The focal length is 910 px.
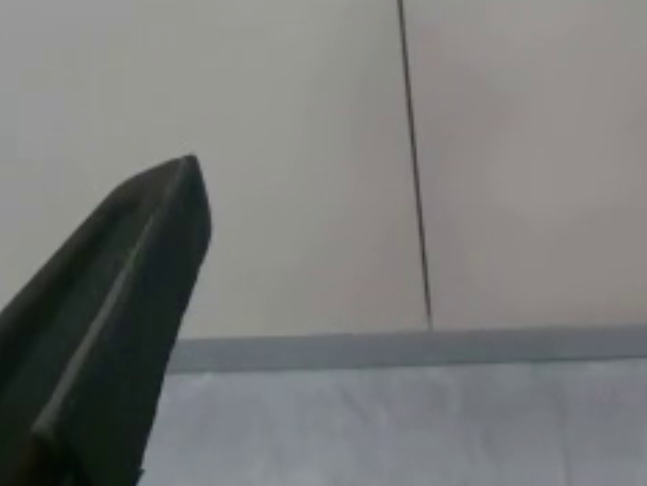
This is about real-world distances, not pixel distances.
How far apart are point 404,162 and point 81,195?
25.3cm

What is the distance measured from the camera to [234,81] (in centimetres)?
66.8

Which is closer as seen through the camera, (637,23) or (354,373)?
(637,23)

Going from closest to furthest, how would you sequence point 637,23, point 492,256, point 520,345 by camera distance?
1. point 637,23
2. point 492,256
3. point 520,345

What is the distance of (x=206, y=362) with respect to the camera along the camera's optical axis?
0.97 meters

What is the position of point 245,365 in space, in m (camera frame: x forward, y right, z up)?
(0.968, -0.076, -0.126)

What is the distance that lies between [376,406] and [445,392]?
7.2 centimetres

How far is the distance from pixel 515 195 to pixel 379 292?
0.16 m

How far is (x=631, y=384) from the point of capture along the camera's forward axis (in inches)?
35.06

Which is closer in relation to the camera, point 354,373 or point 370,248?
point 370,248

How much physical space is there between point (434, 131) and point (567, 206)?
134 mm

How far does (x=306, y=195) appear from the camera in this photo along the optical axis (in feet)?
2.41

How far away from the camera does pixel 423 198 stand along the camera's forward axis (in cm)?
72.8

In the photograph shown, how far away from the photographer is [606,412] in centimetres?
87.1

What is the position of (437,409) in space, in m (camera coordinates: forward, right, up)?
(0.907, 0.116, -0.167)

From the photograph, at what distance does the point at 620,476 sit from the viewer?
32.14 inches

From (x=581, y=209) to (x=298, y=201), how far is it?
0.23 m

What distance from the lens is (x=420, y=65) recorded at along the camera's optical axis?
25.35 inches

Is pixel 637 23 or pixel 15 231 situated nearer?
pixel 637 23

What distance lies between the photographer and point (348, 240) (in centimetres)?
76.6

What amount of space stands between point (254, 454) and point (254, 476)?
0.082 feet

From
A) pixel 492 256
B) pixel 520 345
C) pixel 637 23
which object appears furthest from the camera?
pixel 520 345

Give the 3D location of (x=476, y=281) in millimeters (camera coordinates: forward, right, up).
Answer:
(789, 136, -34)
